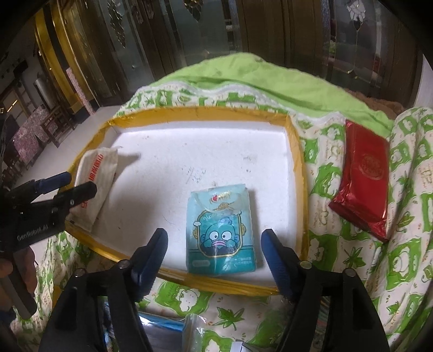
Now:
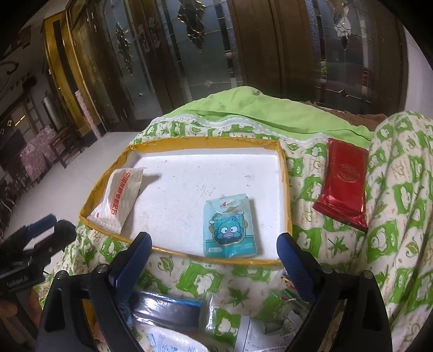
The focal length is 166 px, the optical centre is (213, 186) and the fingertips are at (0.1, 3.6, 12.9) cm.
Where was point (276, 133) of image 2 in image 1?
[283, 106]
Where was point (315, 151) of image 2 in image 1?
[331, 132]
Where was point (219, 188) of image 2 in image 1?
[210, 172]
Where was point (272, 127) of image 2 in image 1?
[279, 99]
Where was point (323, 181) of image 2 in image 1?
[341, 172]
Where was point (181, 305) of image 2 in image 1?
[160, 328]
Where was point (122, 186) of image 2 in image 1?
[94, 171]
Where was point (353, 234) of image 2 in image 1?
[372, 245]
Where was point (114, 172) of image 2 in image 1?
[85, 155]
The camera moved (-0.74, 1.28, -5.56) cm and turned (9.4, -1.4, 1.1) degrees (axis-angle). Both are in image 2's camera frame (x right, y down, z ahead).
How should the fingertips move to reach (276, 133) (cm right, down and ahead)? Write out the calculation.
Same point in image 1: (283, 106)
Lens distortion: too large to triangulate
Depth ~ 27.7 cm
Right of the camera ~ 11.3 cm
Down from the camera ~ -9.6 cm
Offset = (right, down, depth) - fingertips = (11.3, -9.6, 27.7) - (0.1, 3.6, 12.9) = (11.2, -13.2, 14.8) cm
If I closed now, would that point be between the fingertips? no
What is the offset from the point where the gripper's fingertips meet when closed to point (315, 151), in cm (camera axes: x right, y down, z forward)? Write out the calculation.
Same point in image 1: (331, 132)
Lens distortion: too large to triangulate
Depth ~ 23.0 cm
Right of the camera ~ 16.5 cm
Down from the camera ~ -5.8 cm
Offset = (right, down, depth) - fingertips = (16.5, -5.8, 23.0) - (0.1, 3.6, 12.9) = (16.4, -9.4, 10.1) cm
If I closed now, would that point be between the fingertips? no
